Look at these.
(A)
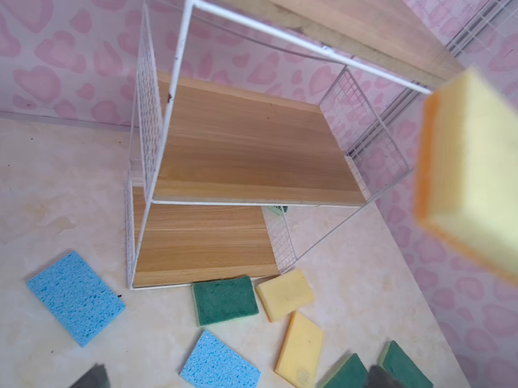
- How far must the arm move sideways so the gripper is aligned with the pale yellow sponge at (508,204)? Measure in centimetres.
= right 10.4
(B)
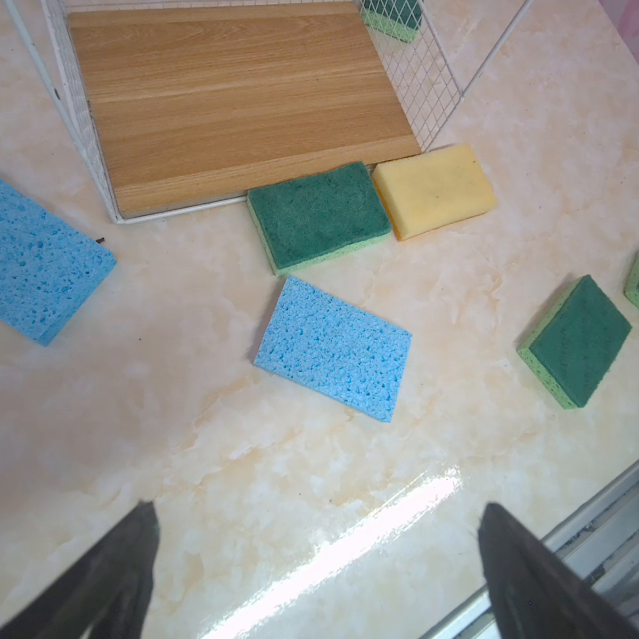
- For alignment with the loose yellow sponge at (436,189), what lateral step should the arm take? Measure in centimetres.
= right 11.6
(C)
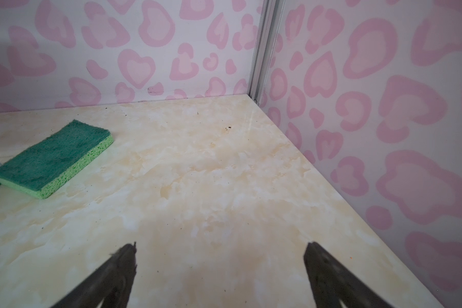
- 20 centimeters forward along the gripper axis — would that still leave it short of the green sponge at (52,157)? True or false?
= False.
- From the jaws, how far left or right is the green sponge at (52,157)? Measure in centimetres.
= left 22.4
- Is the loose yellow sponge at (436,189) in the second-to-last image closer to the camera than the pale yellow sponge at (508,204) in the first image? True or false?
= False.
